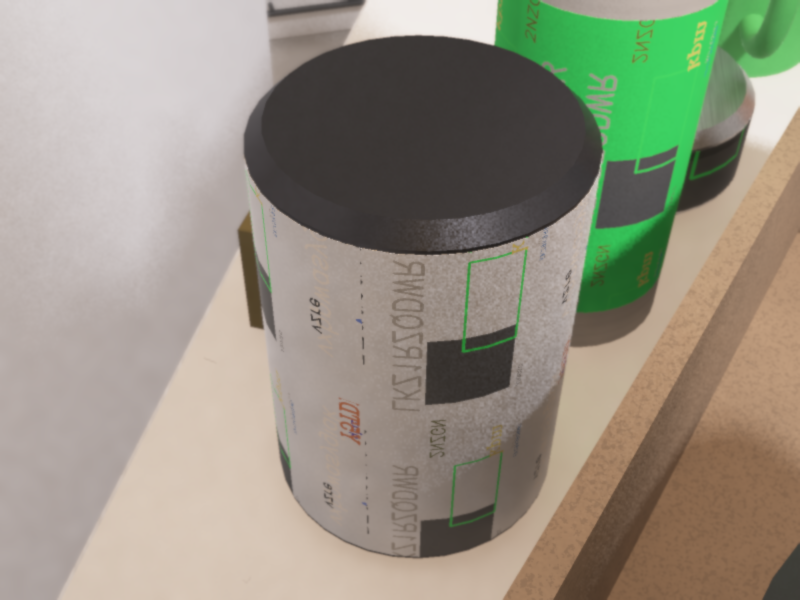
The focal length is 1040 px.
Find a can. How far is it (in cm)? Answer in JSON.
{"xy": [419, 282], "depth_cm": 19.3}
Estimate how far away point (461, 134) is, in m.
0.207
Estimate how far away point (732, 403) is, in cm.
29.7
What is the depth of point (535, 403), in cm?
23.4
